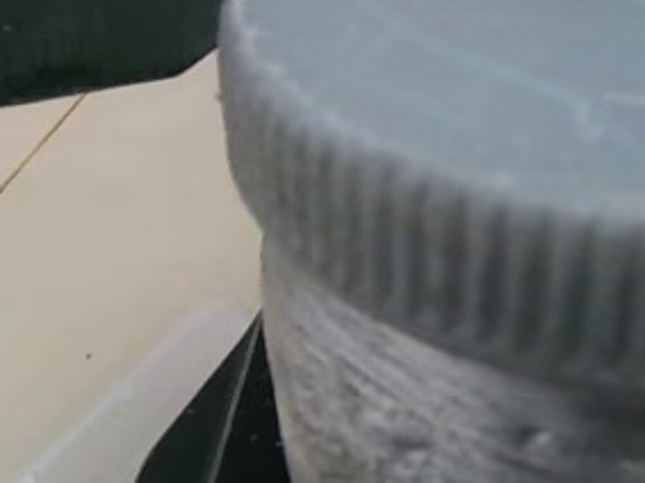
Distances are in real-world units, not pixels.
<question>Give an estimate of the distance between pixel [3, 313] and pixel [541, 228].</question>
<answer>about 33.6cm</answer>
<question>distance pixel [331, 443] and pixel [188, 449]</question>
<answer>about 1.6cm</answer>
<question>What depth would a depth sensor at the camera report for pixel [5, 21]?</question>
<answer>about 6.2cm</answer>
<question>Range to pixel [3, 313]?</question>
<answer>about 35.9cm</answer>
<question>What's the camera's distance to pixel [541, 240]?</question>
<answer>about 5.1cm</answer>
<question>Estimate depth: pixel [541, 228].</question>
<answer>about 5.1cm</answer>
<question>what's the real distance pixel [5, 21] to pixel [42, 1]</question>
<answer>about 0.3cm</answer>
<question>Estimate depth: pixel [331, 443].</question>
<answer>about 5.8cm</answer>
